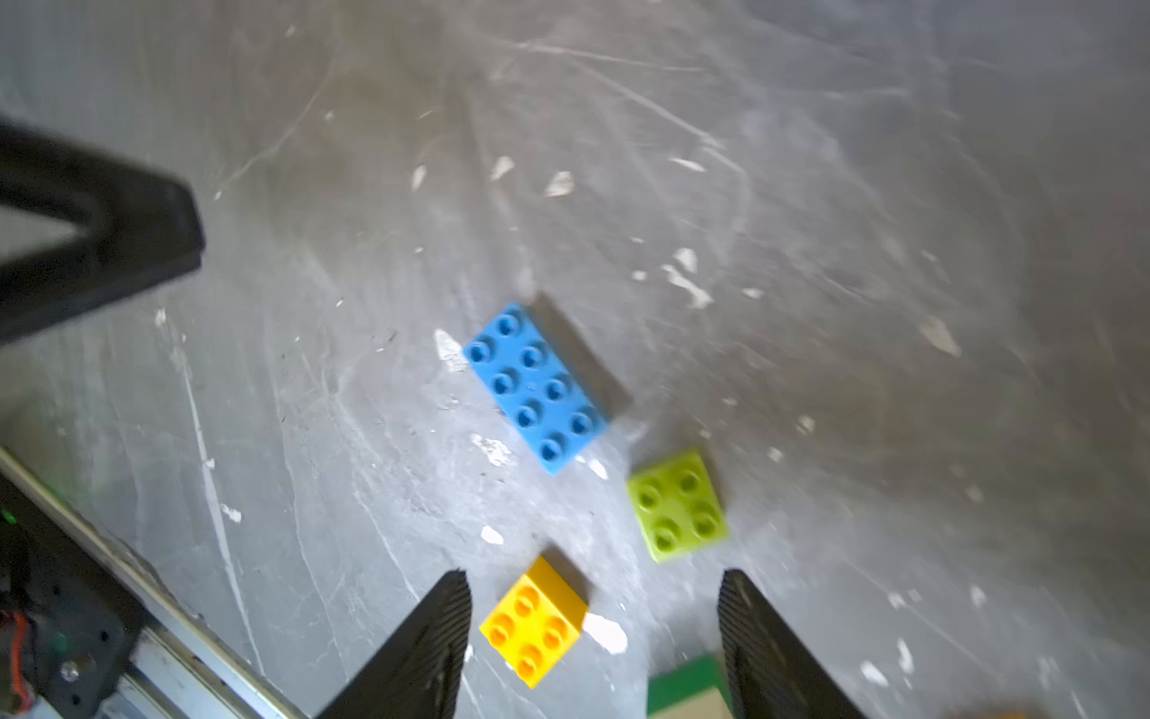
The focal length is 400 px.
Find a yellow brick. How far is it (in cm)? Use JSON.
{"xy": [533, 622], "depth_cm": 16.7}
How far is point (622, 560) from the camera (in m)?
0.181
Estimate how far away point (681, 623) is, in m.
0.177
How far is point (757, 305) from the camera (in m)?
0.172
